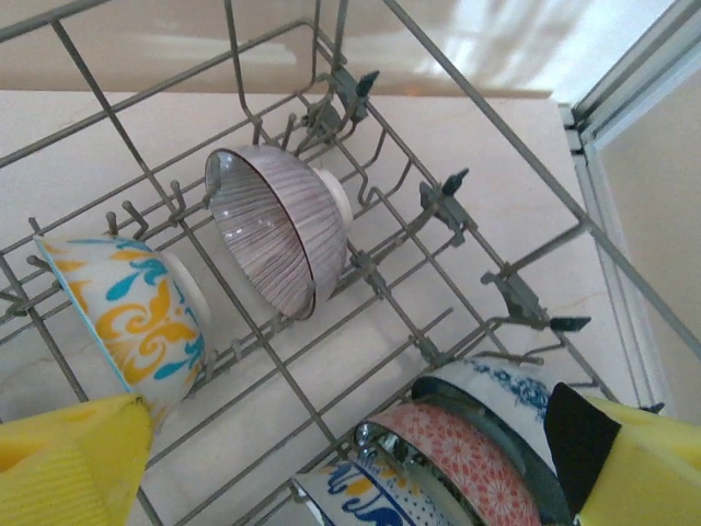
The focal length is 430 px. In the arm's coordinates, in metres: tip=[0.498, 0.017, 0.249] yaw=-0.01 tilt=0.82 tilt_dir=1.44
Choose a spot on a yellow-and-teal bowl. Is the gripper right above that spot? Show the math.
Yellow-and-teal bowl: pixel (131, 311)
Spot straight below the gripper: (312, 417)
Gap right in the image ≈ -0.084 m
Gap up in the image ≈ 0.042 m
Image right, in the arm's axes = (cos(yaw), sin(yaw)) = (cos(-0.01), sin(-0.01)) = (1.000, -0.010)
Image up, in the arm's axes = (-sin(yaw), cos(yaw)) = (0.010, 1.000)
Move = gap right * image right + gap up * image up = -0.084 * (1.000, -0.010) + 0.042 * (0.010, 1.000) = (-0.084, 0.043) m
Target = tip + move = (0.498, 0.017) + (-0.084, 0.043) = (0.414, 0.060) m
Length of the move = sqrt((-0.084)^2 + 0.043^2) = 0.094 m
Lined up (within 0.02 m)? 0.094 >= 0.02, so no
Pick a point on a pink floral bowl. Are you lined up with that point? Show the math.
Pink floral bowl: pixel (460, 460)
Spot straight below the gripper: (312, 417)
Gap right in the image ≈ 0.065 m
Gap up in the image ≈ -0.019 m
Image right, in the arm's axes = (cos(yaw), sin(yaw)) = (cos(-0.01), sin(-0.01)) = (1.000, -0.010)
Image up, in the arm's axes = (-sin(yaw), cos(yaw)) = (0.010, 1.000)
Move = gap right * image right + gap up * image up = 0.065 * (1.000, -0.010) + (-0.019) * (0.010, 1.000) = (0.065, -0.020) m
Target = tip + move = (0.498, 0.017) + (0.065, -0.020) = (0.563, -0.003) m
Length of the move = sqrt(0.065^2 + (-0.020)^2) = 0.068 m
Lined up (within 0.02 m)? 0.068 >= 0.02, so no
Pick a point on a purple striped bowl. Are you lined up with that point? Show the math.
Purple striped bowl: pixel (274, 225)
Spot straight below the gripper: (312, 417)
Gap right in the image ≈ -0.032 m
Gap up in the image ≈ 0.132 m
Image right, in the arm's axes = (cos(yaw), sin(yaw)) = (cos(-0.01), sin(-0.01)) = (1.000, -0.010)
Image up, in the arm's axes = (-sin(yaw), cos(yaw)) = (0.010, 1.000)
Move = gap right * image right + gap up * image up = -0.032 * (1.000, -0.010) + 0.132 * (0.010, 1.000) = (-0.031, 0.132) m
Target = tip + move = (0.498, 0.017) + (-0.031, 0.132) = (0.467, 0.149) m
Length of the move = sqrt((-0.031)^2 + 0.132^2) = 0.136 m
Lined up (within 0.02 m)? 0.136 >= 0.02, so no
